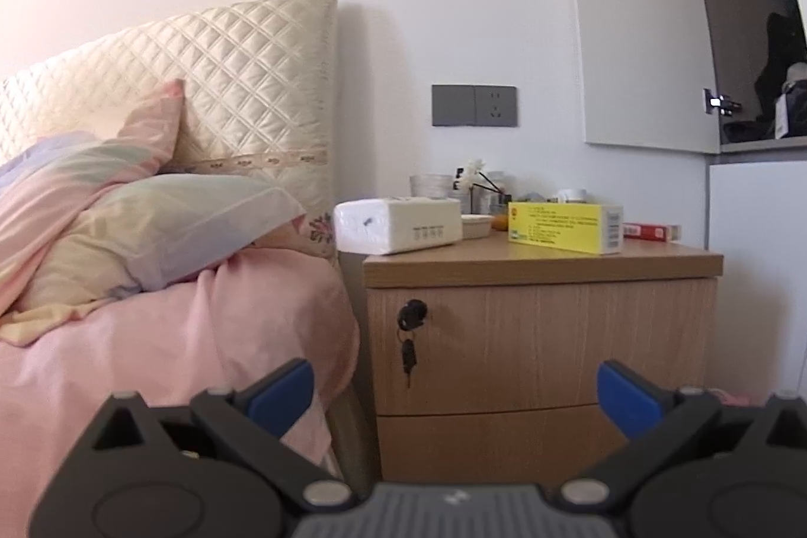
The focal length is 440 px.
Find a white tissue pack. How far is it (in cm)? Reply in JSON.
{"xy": [369, 227], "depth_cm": 47.4}
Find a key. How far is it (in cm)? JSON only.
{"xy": [409, 355], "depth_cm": 41.8}
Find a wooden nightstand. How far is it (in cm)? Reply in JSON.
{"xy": [521, 326], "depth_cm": 45.2}
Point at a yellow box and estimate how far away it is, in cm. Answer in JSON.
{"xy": [547, 224], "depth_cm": 52.0}
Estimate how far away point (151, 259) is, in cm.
35.4
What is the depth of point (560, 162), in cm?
89.1
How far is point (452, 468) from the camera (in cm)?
47.3
